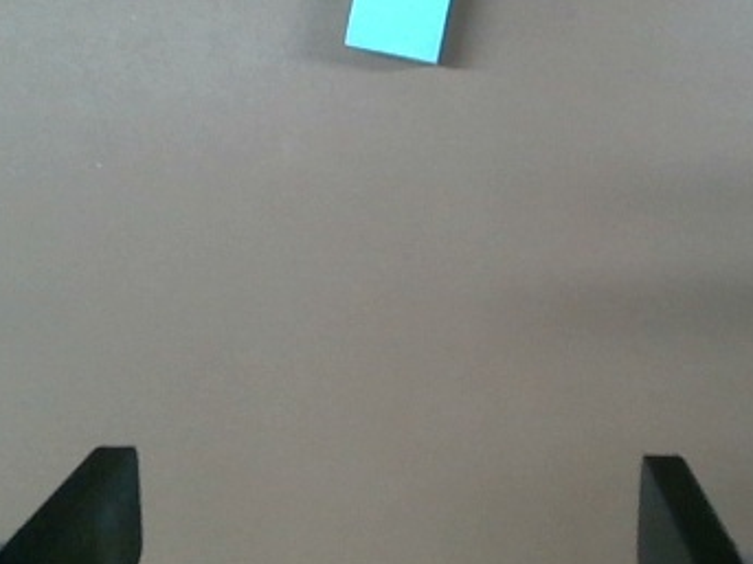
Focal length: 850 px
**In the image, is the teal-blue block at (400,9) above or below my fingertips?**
above

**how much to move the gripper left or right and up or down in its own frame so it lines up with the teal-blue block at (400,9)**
1.7 centimeters to the left, 13.5 centimeters up

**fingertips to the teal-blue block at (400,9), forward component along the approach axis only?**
38.2 centimeters

